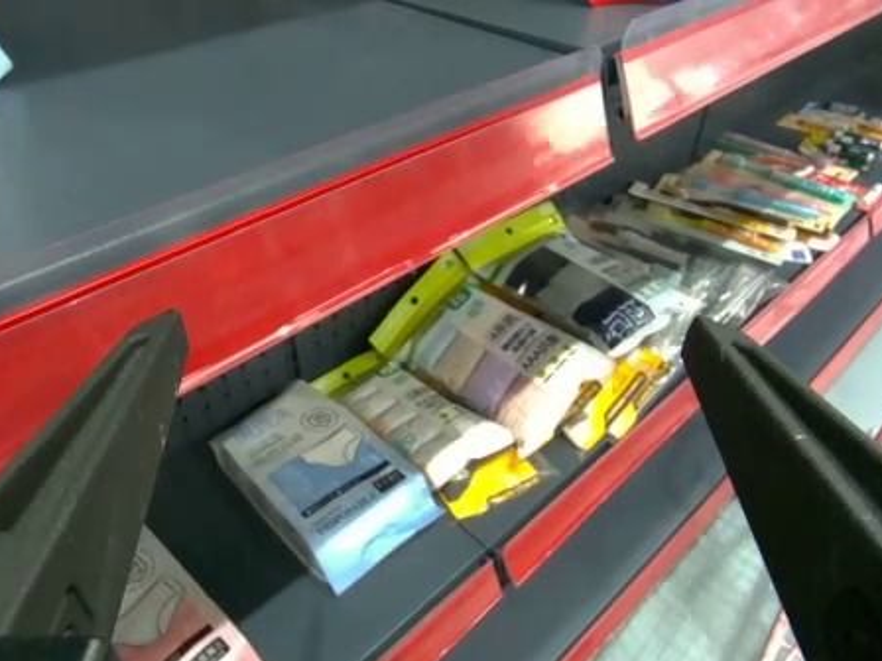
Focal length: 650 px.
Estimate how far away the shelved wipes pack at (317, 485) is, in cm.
60.3
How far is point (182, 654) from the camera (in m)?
0.471
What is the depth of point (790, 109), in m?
1.279
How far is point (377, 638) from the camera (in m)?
0.527
